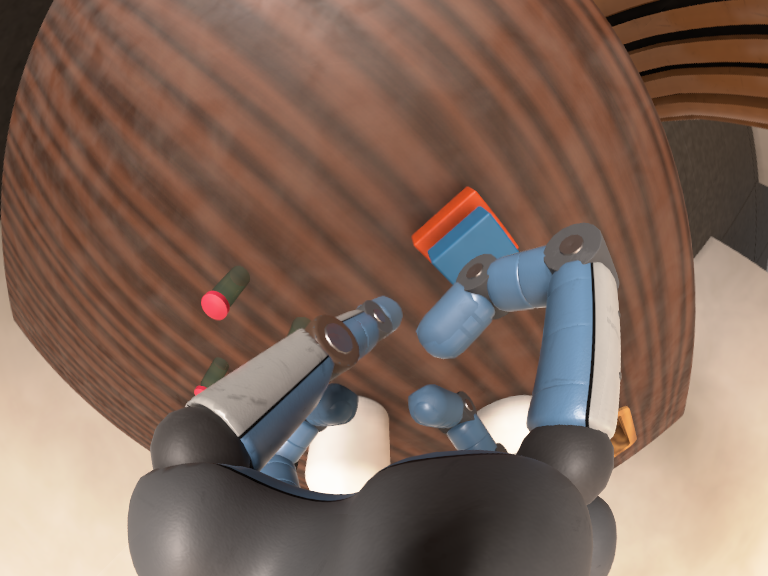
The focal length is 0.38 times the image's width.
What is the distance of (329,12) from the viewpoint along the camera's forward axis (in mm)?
145

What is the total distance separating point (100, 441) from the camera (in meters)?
0.489

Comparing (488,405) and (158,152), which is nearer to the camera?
(158,152)

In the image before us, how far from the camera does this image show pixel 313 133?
195 mm

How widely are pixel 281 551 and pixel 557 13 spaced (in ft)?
1.104

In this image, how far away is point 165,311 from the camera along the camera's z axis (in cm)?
27.4

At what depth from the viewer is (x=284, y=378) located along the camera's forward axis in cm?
7.0

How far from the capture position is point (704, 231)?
38.04 inches

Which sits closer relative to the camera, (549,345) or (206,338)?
(549,345)

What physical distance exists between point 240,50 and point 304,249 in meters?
0.184

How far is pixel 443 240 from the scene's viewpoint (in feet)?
0.652

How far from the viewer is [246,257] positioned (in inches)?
9.64

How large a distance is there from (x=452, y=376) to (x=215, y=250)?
288 millimetres

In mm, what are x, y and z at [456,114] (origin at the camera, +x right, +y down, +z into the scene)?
(55, -132, 189)

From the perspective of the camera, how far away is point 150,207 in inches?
8.43

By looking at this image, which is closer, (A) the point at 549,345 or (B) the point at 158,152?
(A) the point at 549,345

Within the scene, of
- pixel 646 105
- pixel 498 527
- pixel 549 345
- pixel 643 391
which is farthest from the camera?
pixel 643 391

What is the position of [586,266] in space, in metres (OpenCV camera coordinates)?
(0.056, -0.006, 0.067)

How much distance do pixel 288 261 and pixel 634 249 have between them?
0.372 metres

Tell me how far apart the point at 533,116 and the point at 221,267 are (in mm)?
310

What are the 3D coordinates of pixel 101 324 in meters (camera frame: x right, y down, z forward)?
(-0.427, 0.055, 0.287)

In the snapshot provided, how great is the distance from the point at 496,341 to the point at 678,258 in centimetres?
29.8

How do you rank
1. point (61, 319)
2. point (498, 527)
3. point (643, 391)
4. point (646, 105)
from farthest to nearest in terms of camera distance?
point (643, 391)
point (61, 319)
point (646, 105)
point (498, 527)
